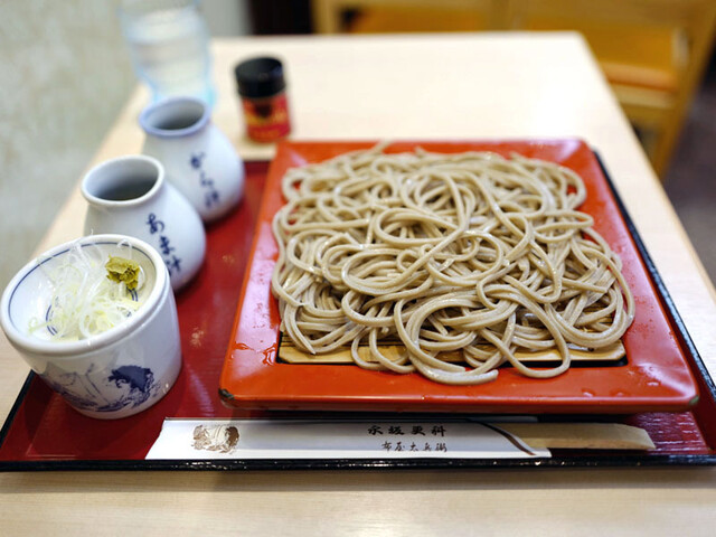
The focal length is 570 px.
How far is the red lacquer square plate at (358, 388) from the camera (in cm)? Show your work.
Endpoints: (219, 382), (697, 385)
Real size ≈ 21.4 cm
Apparent size = √((697 − 219)² + (385 − 382)²) = 478 px
Distance from the camera = focal length × real size / apparent size = 570 × 21.4 / 478 = 25.5 cm
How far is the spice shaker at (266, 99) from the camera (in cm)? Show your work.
Endpoints: (256, 56), (271, 143)
Real size ≈ 6.8 cm
Apparent size = √((271 − 256)² + (143 − 56)²) = 88 px
Distance from the camera = focal length × real size / apparent size = 570 × 6.8 / 88 = 44.0 cm
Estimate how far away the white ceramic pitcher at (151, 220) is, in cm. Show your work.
Endpoints: (84, 176), (205, 254)
Real size ≈ 7.9 cm
Apparent size = √((205 − 84)² + (254 − 176)²) = 144 px
Distance from the camera = focal length × real size / apparent size = 570 × 7.9 / 144 = 31.3 cm
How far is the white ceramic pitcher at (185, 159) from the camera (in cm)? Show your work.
Endpoints: (151, 104), (239, 202)
Real size ≈ 8.3 cm
Apparent size = √((239 − 151)² + (202 − 104)²) = 132 px
Distance from the camera = focal length × real size / apparent size = 570 × 8.3 / 132 = 35.8 cm
